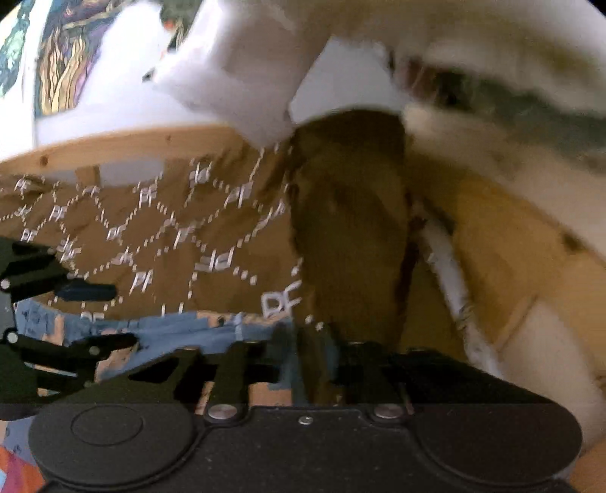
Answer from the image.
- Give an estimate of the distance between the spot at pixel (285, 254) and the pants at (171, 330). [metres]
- 0.11 m or so.
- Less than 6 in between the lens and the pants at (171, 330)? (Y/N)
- N.
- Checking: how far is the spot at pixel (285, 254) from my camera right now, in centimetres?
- The camera is 21 cm from the spot at pixel (285, 254).
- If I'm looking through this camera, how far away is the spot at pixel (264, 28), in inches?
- Estimated at 5 in.
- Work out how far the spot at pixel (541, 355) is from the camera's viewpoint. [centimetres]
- The spot at pixel (541, 355) sits about 18 cm away.
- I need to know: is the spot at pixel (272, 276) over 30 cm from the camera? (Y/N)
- N.
